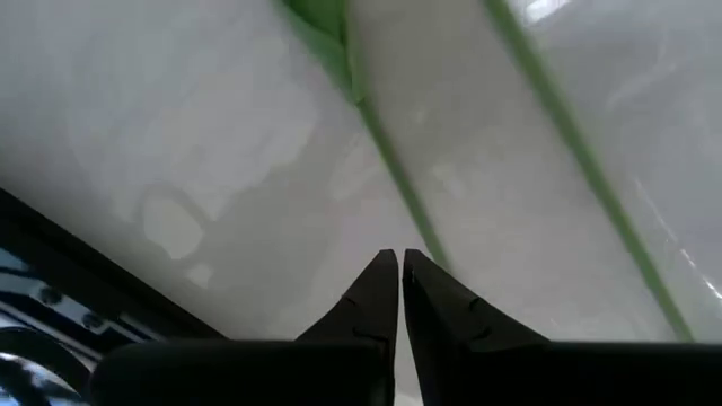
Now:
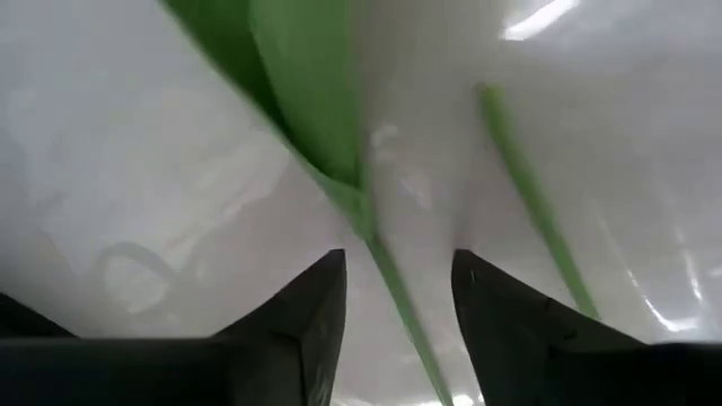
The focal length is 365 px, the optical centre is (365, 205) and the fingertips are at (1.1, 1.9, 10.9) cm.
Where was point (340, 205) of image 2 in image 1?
[332, 72]
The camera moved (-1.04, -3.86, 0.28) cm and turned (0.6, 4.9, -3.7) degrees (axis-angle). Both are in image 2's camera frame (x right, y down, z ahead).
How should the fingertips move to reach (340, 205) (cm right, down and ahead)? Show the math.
Same point in image 1: (332, 72)
Lens distortion: small
Corrected for the turn = (332, 72) rotated by (-0.6, -4.9, 3.7) degrees = (309, 72)
Disparity in y = 72 - 205 = -133 px
Pixels from centre = 72 - 205 = -133 px
Depth = (focal length * move down - pixels from centre * move ahead) / disparity = (365 * (-3.86) - (-133) * 0.28) / (-133) = (-1408.9 - (-37.24)) / (-133) = -1371.66 / (-133) = 10.3 cm
Right of the camera = (x - centre x) * depth / focal length = (340 - 365) * 10.3 / 365 = -0.7 cm
Down from the camera = (y - centre y) * depth / focal length = (205 - 205) * 10.3 / 365 = 0.0 cm
From the fingertips = (right, down, depth) - fingertips = (-0.7, 0.0, 10.3) - (1.1, 1.9, 10.9) = (-1.8, -1.9, -0.6) cm
Would the fingertips close on that exact spot? no
